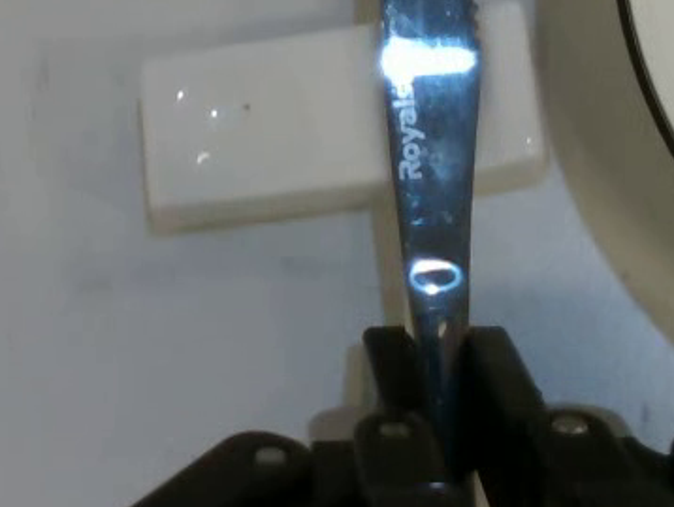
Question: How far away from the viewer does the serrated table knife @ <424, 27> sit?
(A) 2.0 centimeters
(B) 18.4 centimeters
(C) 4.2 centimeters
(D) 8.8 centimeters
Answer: B

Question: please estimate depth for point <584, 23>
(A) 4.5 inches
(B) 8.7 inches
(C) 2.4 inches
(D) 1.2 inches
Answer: B

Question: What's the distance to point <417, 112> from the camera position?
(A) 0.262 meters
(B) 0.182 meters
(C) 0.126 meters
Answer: B

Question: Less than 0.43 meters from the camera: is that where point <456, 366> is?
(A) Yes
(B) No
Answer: A

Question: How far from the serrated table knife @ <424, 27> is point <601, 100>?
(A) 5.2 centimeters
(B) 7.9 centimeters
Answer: A

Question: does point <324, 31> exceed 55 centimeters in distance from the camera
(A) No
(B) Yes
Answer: A

